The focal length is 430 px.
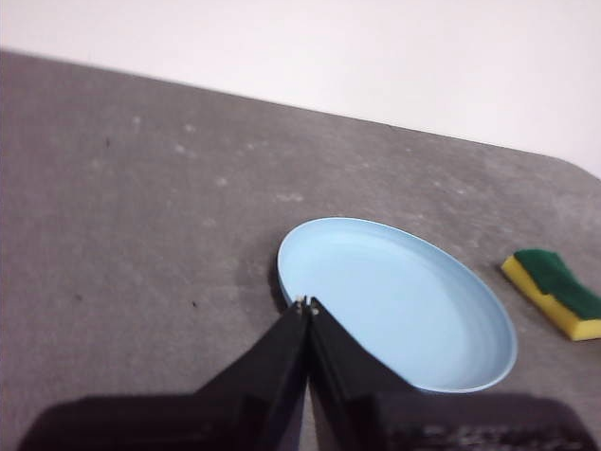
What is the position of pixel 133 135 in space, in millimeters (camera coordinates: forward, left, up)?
(499, 192, 103)

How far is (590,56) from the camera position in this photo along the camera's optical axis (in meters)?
0.91

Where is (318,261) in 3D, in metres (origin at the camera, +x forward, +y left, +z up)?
(0.384, -0.017, -0.033)

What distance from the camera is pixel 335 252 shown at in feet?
1.32

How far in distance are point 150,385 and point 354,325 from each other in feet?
0.50

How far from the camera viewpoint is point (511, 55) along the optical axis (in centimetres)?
85.8

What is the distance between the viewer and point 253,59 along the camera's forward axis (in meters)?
0.73

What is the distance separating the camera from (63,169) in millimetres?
399

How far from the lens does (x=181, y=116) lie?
59.4cm

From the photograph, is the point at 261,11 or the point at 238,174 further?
the point at 261,11

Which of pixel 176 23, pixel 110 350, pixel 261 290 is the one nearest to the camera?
pixel 110 350

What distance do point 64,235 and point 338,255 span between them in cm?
22.6

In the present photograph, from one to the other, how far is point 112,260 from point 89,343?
7.8 centimetres

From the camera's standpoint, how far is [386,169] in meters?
0.66

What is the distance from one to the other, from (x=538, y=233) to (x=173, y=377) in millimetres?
566

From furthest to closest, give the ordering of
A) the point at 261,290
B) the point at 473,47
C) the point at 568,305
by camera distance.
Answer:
the point at 473,47 → the point at 568,305 → the point at 261,290

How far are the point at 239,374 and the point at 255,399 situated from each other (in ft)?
0.08

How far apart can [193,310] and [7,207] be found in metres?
0.17

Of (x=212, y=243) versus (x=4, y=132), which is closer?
(x=212, y=243)

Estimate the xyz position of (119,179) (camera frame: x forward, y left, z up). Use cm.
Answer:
(41.3, 17.1, 4.4)

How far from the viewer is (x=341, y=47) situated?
2.486 feet

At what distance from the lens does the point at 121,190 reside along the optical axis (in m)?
0.40
